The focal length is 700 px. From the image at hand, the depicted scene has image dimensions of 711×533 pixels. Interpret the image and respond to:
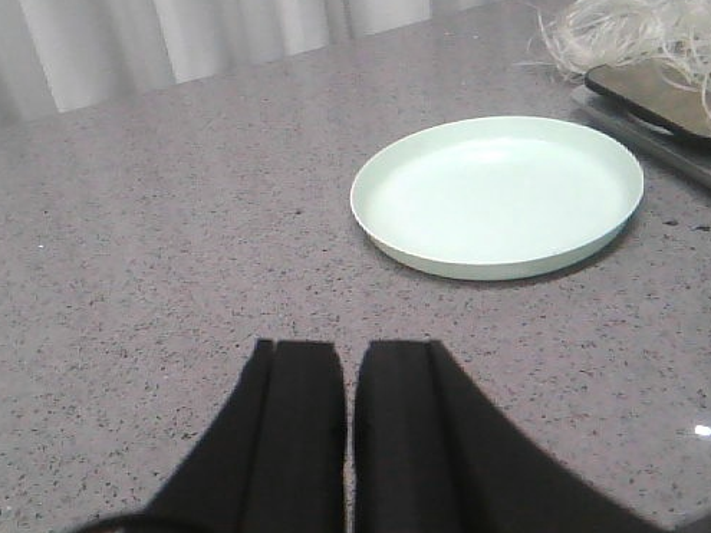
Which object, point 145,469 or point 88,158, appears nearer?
point 145,469

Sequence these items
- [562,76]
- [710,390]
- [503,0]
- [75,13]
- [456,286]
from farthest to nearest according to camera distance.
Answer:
[503,0]
[75,13]
[562,76]
[456,286]
[710,390]

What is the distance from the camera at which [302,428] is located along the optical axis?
92 millimetres

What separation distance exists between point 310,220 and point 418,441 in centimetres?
40.2

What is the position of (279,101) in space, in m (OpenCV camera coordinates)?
(-0.075, -0.162, 0.684)

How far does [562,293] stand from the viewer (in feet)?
1.27

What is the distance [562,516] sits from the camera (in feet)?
0.23

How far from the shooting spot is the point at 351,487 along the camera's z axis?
256 mm

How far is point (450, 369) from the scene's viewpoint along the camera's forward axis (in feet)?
0.34

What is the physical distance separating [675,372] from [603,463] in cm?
6.5

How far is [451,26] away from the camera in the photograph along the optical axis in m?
0.79

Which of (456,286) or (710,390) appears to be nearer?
(710,390)

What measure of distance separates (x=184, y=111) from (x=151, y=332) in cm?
34.6

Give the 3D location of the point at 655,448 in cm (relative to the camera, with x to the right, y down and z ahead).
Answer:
(12.5, 7.5, 30.0)

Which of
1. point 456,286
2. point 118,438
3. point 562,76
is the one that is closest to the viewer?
point 118,438

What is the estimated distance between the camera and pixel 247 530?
75 mm

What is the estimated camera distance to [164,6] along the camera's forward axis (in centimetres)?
72.9

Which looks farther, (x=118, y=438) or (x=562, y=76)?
(x=562, y=76)

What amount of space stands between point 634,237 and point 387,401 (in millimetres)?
357

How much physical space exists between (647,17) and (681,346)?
1.014 feet

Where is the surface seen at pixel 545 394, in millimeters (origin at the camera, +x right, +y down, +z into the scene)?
(88, 59, 332)

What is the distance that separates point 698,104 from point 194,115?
44.6cm

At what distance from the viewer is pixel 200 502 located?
3.02 inches
